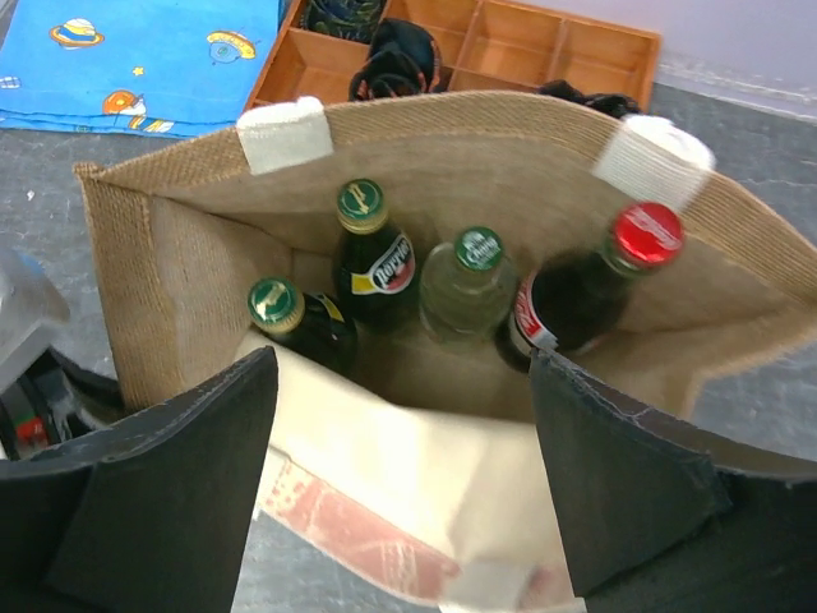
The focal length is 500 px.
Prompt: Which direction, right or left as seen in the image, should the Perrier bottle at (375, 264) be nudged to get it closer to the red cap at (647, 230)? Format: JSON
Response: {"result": "right"}

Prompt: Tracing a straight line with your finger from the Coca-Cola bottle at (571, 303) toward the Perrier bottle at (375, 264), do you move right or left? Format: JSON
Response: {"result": "left"}

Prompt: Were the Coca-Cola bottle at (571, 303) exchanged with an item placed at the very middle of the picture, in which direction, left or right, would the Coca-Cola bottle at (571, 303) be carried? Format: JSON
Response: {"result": "left"}

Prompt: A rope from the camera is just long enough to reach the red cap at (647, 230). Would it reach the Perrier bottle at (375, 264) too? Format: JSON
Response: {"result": "no"}

